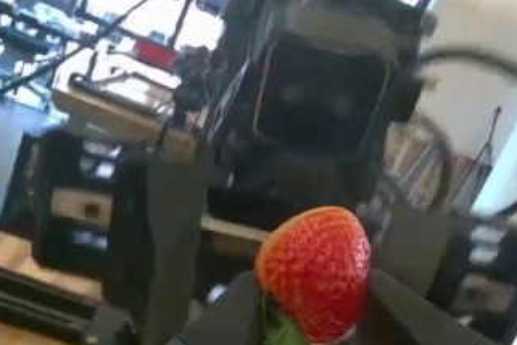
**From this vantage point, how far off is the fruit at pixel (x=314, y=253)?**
93 millimeters.

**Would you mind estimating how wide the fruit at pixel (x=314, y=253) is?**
21 millimeters.

